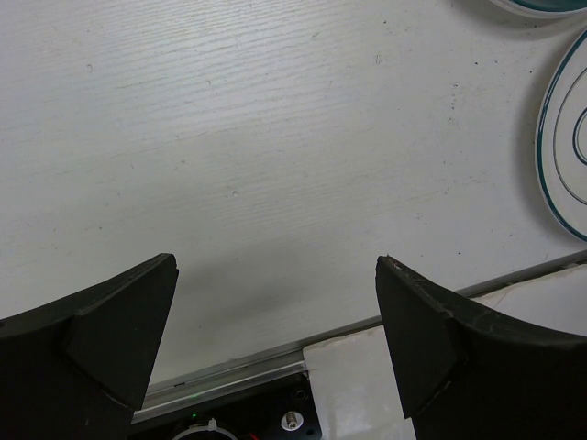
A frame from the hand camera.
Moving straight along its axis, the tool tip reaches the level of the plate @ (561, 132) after 17 cm.
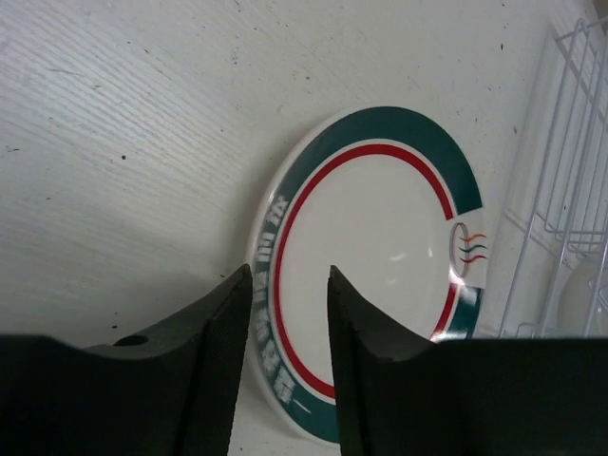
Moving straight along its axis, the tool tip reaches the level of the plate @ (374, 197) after 8 cm.
